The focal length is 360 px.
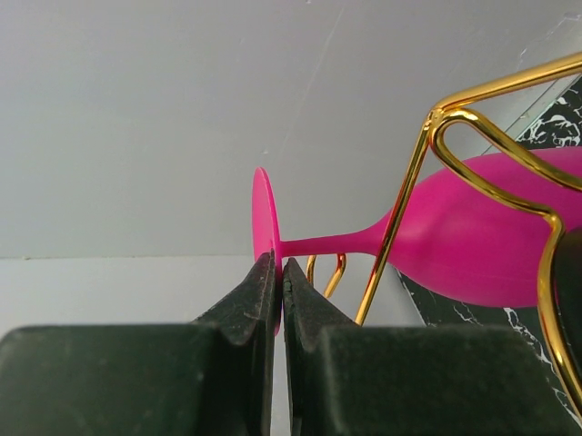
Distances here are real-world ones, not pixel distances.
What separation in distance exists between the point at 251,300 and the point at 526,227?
11.4cm

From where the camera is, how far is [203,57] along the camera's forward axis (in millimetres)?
281

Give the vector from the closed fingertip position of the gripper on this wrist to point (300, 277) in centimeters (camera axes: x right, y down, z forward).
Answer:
(0.7, 0.0, -3.2)

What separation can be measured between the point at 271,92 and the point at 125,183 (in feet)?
0.559

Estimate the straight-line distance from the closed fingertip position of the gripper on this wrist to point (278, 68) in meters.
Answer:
0.213

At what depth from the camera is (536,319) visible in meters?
0.355

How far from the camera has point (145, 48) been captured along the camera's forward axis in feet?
0.873

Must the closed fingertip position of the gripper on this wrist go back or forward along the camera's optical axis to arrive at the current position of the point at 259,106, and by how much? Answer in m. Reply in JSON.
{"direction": "forward", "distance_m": 0.178}

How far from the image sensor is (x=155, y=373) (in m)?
0.031

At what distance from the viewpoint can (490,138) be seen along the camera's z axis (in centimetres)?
10.7

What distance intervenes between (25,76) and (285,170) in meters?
0.240

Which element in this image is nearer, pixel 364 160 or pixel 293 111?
pixel 293 111

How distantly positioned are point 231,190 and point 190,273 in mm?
128

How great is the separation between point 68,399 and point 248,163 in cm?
35.4

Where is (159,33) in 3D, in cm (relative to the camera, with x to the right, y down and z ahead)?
(-9.2, -13.8, 26.1)

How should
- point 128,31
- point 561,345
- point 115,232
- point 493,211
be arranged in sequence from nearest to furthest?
1. point 561,345
2. point 493,211
3. point 128,31
4. point 115,232

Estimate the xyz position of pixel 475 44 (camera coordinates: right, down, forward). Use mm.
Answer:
(173, -159, 319)

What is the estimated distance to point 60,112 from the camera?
287 mm

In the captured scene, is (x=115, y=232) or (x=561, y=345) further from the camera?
(x=115, y=232)

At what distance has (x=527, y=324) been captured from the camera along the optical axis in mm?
363

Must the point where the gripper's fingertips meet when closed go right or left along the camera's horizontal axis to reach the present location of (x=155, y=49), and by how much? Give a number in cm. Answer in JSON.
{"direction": "left", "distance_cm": 9.6}

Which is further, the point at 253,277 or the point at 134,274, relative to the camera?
the point at 134,274

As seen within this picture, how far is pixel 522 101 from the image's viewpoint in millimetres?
370

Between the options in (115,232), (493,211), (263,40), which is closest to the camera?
(493,211)

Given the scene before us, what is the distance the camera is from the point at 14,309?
0.358m

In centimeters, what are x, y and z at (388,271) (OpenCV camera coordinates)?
(16.7, 8.1, 56.8)

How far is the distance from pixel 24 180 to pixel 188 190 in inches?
5.86
